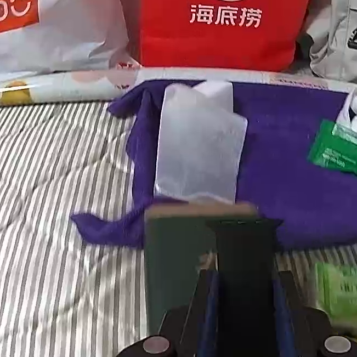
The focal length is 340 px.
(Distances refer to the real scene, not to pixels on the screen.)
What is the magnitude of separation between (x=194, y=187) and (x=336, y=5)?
0.363 metres

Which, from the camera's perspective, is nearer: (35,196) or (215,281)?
(215,281)

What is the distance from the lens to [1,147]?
351 millimetres

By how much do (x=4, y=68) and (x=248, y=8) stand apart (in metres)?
0.327

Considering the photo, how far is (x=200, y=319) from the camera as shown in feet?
0.285

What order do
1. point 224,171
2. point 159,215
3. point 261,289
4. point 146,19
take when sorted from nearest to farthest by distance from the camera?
point 261,289, point 159,215, point 224,171, point 146,19

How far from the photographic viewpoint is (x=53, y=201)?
301 mm

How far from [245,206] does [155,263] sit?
0.240 feet

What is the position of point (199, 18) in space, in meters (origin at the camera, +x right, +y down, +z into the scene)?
(0.021, -0.214, 0.415)

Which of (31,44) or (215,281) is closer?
(215,281)

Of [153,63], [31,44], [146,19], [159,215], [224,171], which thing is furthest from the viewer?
[153,63]

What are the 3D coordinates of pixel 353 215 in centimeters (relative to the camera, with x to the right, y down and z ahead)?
(14.7, 3.1, 25.7)

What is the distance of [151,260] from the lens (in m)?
0.195

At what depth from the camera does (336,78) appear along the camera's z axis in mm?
452

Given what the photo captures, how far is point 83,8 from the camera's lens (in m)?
0.352

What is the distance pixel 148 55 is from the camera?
1.501 ft

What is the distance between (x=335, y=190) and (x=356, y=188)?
26 mm

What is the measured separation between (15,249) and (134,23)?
0.345m

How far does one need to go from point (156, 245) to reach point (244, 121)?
0.174m

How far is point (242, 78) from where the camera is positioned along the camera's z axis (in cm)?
39.7

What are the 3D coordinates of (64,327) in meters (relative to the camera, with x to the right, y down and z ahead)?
(-0.088, 0.106, 0.220)

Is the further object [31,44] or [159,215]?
[31,44]

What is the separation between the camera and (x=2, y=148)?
35.0 centimetres
